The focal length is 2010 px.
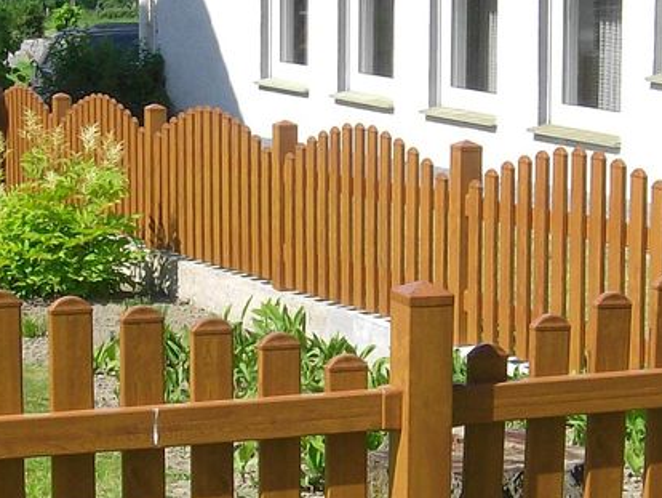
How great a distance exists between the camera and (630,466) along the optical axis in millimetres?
7766

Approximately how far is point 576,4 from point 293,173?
12.9 ft

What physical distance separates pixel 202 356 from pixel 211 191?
7646 millimetres

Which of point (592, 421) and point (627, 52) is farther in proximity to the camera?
point (627, 52)

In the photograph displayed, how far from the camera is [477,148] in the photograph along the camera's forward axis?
10.2m

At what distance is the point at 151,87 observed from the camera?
2072 cm

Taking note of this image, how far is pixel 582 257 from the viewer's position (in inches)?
358

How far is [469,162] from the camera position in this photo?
33.1ft

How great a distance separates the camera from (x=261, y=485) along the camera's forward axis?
189 inches

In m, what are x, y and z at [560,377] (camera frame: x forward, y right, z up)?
(4.89, 0.55, -0.31)

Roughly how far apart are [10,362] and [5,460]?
22cm

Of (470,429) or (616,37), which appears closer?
(470,429)

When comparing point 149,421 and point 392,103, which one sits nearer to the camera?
point 149,421

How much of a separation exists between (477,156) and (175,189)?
3133 millimetres

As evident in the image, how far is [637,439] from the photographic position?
783cm

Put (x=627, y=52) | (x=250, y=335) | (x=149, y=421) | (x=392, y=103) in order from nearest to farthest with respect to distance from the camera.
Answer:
(x=149, y=421)
(x=250, y=335)
(x=627, y=52)
(x=392, y=103)

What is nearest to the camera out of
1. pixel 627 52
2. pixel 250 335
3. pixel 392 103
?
pixel 250 335

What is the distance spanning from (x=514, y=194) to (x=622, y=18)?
462cm

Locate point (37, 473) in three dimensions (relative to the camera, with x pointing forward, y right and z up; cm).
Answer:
(776, -113, -87)

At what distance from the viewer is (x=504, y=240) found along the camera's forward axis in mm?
9566

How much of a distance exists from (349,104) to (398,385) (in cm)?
1253

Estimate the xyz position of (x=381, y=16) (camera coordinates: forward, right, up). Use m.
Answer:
(17.15, 0.43, 1.97)

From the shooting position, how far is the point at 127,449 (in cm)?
460
